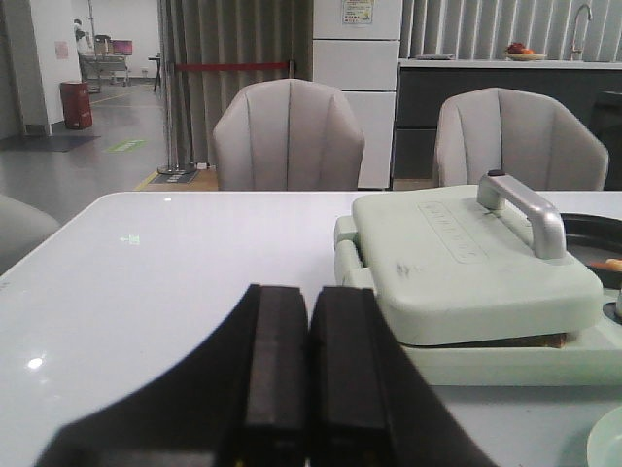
Input: Relative to point (x=294, y=199), how far back does point (x=561, y=155) sit?
a) 143 mm b) 318 mm c) 213 mm d) 473 mm
Output: d
Input: For this image, is the camera closer to point (x=265, y=314) or not, when compared with point (x=332, y=94)?
a) Yes b) No
Output: a
Input: Depth of point (x=108, y=268) from the viewer?
a) 1038 mm b) 618 mm
Output: b
Input: Can you tell how far point (x=141, y=265) is from the camera?
a) 365 mm b) 1071 mm c) 626 mm d) 1833 mm
Output: c
Input: Give the depth of point (x=468, y=99) relative to the camera.
a) 2654 mm b) 1401 mm
Output: b
